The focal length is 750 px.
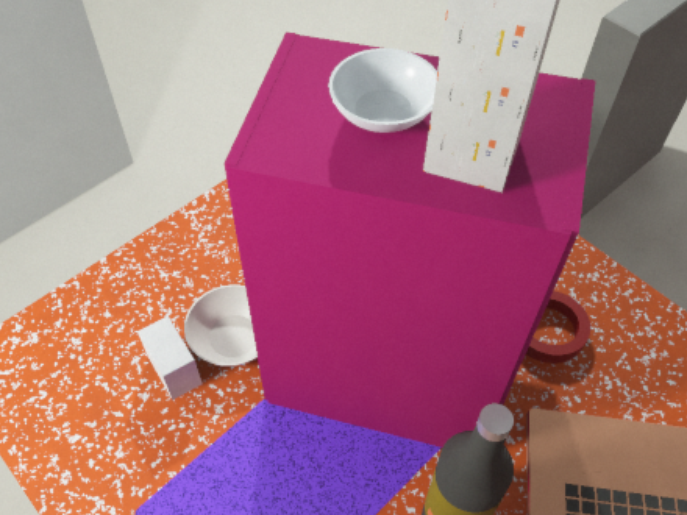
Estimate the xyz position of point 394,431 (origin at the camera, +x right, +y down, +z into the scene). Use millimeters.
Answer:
(65, 228, 974)

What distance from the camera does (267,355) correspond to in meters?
0.893

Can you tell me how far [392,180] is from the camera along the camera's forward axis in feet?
2.054

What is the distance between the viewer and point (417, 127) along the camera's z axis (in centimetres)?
66.3

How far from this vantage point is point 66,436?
97.5 centimetres

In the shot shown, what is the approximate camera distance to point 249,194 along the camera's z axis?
655 mm

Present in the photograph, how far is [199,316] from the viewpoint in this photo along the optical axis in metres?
1.064

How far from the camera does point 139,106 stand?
2.702 m

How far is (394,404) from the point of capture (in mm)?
912

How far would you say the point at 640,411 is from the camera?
3.320 feet
